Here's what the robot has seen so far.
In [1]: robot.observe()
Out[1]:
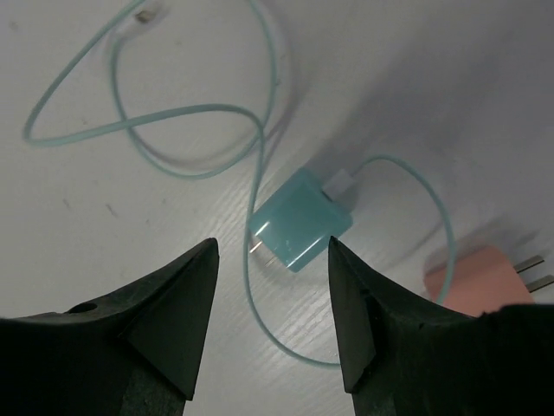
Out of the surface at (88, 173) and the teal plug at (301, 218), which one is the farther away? the surface at (88, 173)
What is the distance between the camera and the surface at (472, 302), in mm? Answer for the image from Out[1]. about 172 millimetres
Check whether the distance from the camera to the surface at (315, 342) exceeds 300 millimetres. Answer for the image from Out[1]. no
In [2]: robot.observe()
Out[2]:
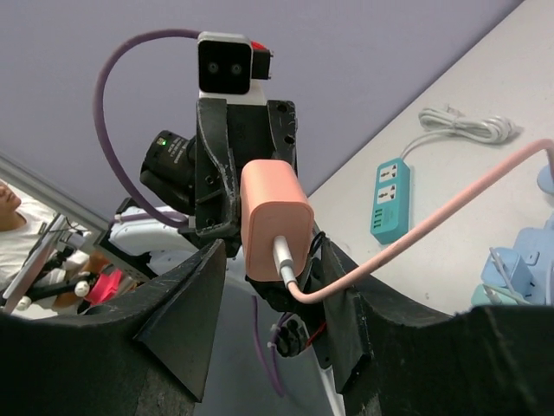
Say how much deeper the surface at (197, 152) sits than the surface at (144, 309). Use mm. about 164 millimetres
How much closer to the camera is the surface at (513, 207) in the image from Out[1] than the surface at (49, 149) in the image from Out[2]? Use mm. 454 millimetres
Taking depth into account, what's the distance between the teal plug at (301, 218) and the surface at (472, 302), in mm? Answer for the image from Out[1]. about 97 millimetres
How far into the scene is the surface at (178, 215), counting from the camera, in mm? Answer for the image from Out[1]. about 227 millimetres
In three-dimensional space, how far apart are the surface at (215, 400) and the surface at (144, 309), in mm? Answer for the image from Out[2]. about 622 millimetres
